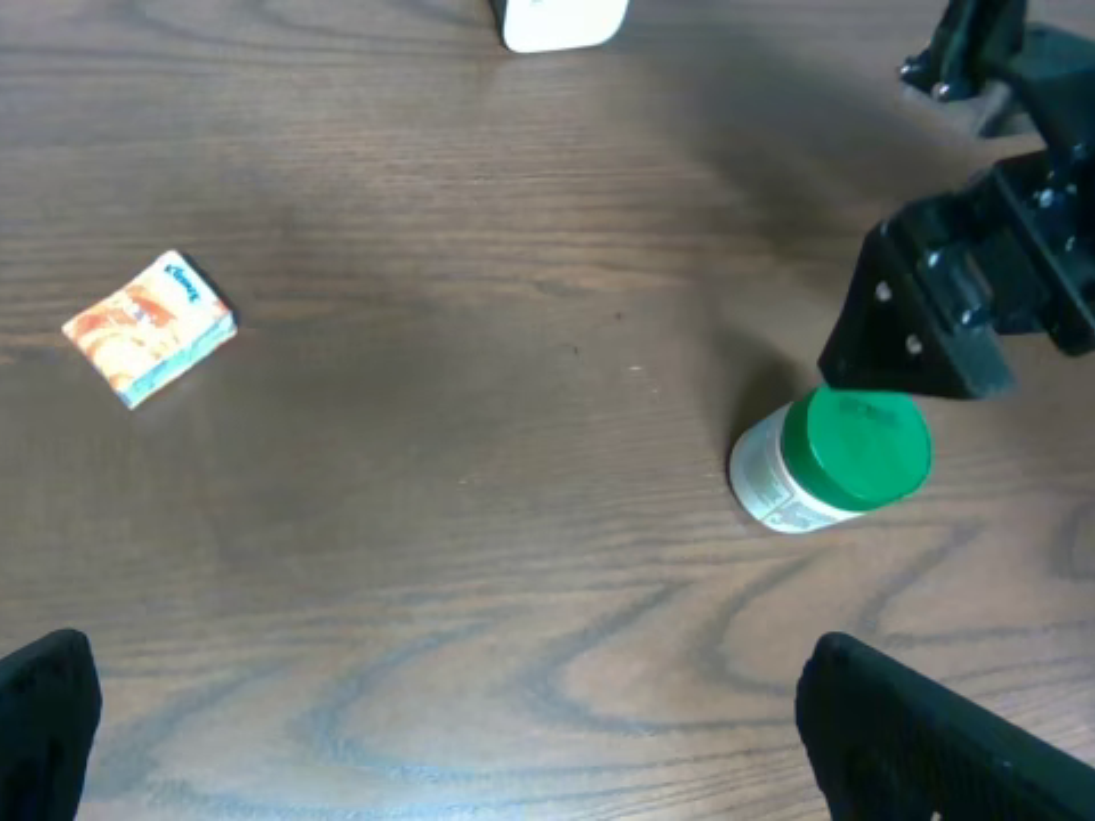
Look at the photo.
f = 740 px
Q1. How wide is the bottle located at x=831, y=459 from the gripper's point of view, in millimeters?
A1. Best guess: 64 mm.

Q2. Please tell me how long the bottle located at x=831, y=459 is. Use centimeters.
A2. It comes to about 10.2 cm.

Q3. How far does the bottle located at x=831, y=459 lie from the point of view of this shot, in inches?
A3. Around 13.8 in.

